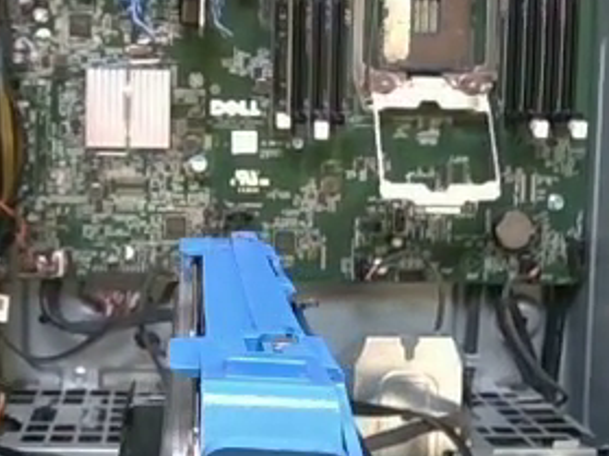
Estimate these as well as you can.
What's the depth of the motherboard seen at (302, 16) in this frame, in millimetres? Digits only.
456

Guess how far the spot at (376, 444) is from the lens. Use millimetres. Digits only.
402

Next, the distance between the spot at (402, 84) and the motherboard seen at (302, 16). Use millimetres. Digits only.
65

